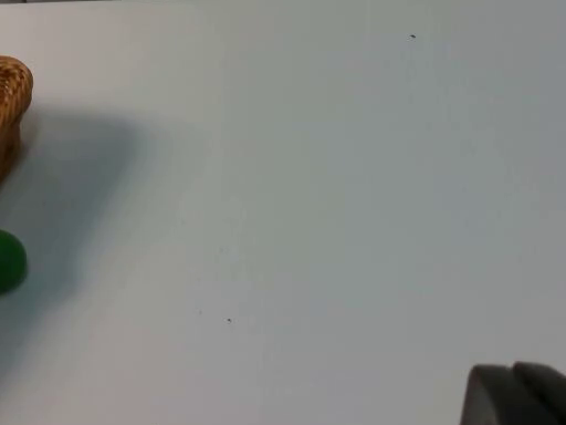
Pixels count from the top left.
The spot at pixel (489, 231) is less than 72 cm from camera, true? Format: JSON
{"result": true}
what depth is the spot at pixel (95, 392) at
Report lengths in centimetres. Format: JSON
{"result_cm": 42.3}
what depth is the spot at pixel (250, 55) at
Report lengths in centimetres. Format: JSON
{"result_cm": 67.2}
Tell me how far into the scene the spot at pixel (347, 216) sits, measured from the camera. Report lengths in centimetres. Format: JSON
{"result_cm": 52.2}
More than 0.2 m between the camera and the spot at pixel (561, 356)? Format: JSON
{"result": true}
